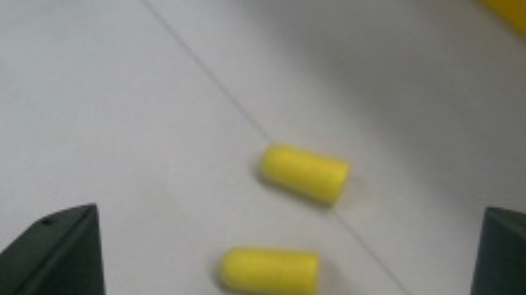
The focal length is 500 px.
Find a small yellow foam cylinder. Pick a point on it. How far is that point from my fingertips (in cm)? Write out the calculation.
Where the fingertips would meet: at (280, 250), depth ≈ 11.2 cm
Small yellow foam cylinder: at (271, 273), depth ≈ 12.6 cm
Forward = object depth - fingertip depth = 12.6 - 11.2 = 1.4 cm
Right of the fingertips ≈ -0.1 cm
Down from the fingertips ≈ 0.7 cm
Total distance = sqrt(forward^2 + right^2 + down^2) = sqrt(1.4^2 + (-0.1)^2 + 0.7^2) = 1.6 cm
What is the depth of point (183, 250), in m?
0.139
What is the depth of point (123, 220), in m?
0.142
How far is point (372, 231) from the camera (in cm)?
14.3
